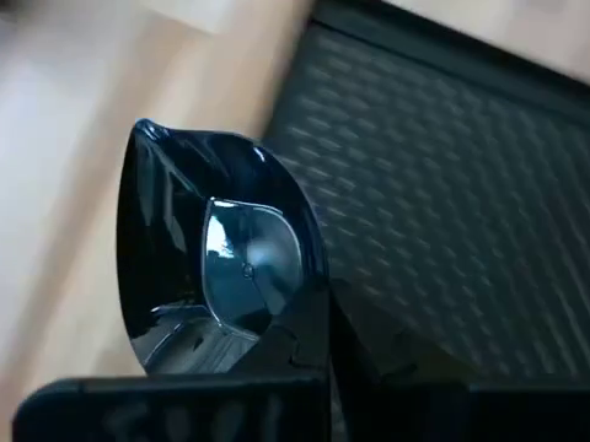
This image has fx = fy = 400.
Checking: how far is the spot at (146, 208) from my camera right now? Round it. approx. 13 cm
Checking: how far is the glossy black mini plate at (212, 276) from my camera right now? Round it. approx. 12 cm
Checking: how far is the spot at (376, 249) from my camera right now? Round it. approx. 20 cm
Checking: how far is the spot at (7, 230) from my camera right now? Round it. approx. 19 cm
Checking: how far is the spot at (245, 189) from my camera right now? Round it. approx. 12 cm
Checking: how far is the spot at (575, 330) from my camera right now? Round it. approx. 21 cm
